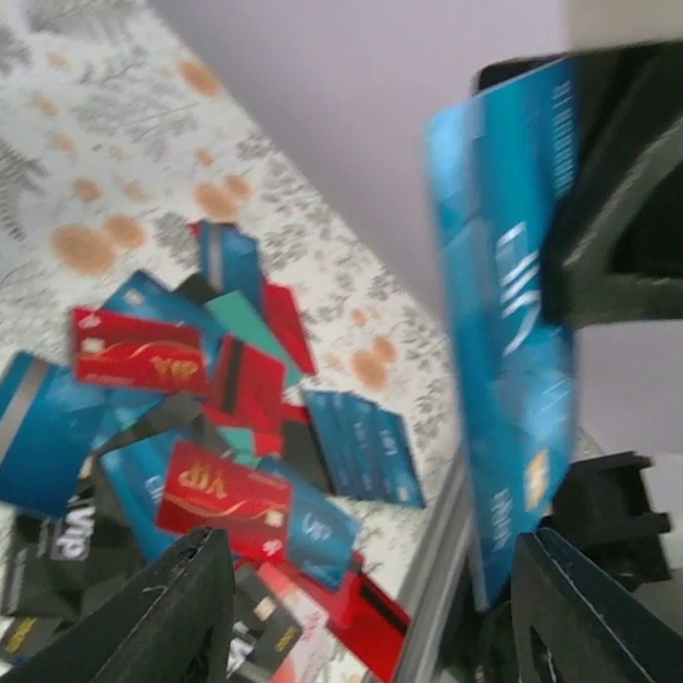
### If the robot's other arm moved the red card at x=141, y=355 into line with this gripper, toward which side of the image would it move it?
right

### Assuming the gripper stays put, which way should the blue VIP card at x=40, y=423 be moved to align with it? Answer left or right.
right

